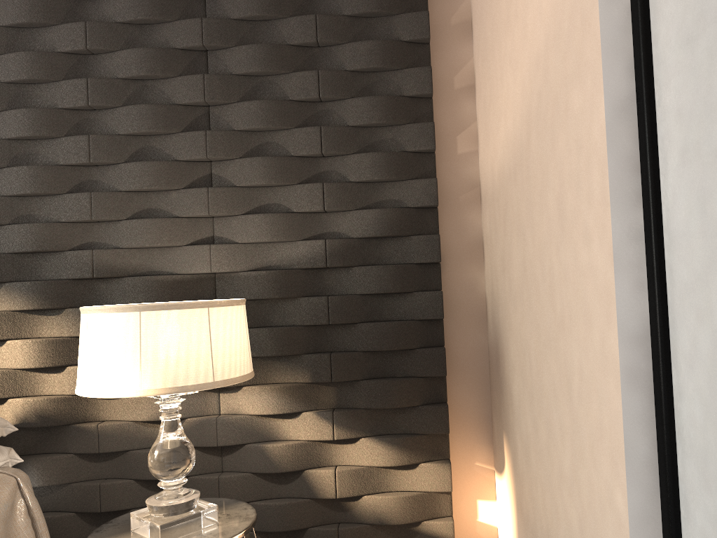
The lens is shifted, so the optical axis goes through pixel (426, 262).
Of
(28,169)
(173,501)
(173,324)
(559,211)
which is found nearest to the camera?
(559,211)

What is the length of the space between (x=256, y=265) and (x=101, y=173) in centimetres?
64

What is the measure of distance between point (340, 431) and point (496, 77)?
1.27 m

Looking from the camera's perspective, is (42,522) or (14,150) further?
(14,150)

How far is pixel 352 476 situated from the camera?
2131mm

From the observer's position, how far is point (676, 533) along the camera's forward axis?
29.1 inches

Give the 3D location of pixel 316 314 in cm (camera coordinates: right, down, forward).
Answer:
(-38, 18, 214)

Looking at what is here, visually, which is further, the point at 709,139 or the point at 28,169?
the point at 28,169

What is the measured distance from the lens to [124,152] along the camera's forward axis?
216 centimetres

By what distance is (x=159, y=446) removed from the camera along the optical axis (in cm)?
169

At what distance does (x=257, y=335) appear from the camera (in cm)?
213

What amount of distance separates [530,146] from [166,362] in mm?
1029

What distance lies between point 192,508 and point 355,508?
0.62 metres

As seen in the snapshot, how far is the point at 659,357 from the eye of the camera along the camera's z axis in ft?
2.47

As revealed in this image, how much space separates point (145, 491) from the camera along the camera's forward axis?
2126 mm

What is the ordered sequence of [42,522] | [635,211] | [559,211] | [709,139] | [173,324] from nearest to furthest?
[709,139], [635,211], [559,211], [173,324], [42,522]

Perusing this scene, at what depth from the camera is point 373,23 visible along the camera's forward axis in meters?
2.22

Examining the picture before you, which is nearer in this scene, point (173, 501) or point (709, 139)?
point (709, 139)

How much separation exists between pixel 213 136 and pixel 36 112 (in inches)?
23.9

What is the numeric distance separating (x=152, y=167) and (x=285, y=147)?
1.50ft

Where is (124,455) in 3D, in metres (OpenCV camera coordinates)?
(-1.04, 0.67, 2.13)

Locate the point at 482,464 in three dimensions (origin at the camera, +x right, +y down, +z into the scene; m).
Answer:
(0.20, 0.73, 2.23)

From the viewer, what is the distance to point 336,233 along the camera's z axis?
2.19m
